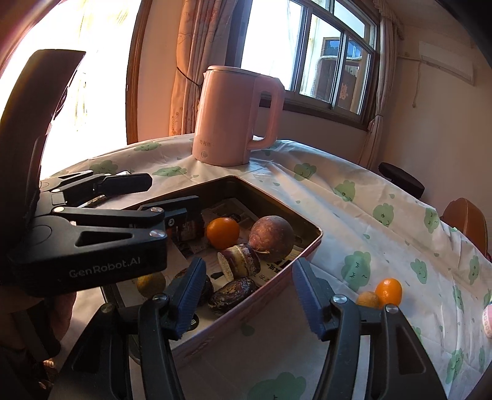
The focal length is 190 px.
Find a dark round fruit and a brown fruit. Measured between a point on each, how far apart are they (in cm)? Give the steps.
Dark round fruit: at (236, 290), depth ≈ 13.8 cm
Brown fruit: at (270, 235), depth ≈ 17.3 cm
Difference in the image plane ≈ 5.0 cm
Depth difference = 17.3 - 13.8 = 3.5 cm
Distance = sqrt(difference in the image plane^2 + depth difference^2) = sqrt(5.0^2 + 3.5^2) = 6.1 cm
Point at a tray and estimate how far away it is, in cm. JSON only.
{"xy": [223, 195], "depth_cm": 26.7}
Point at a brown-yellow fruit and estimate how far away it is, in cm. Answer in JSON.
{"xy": [368, 299], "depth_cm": 14.4}
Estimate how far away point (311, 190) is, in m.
0.338
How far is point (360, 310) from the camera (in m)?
0.068
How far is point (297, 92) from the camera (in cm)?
120.5
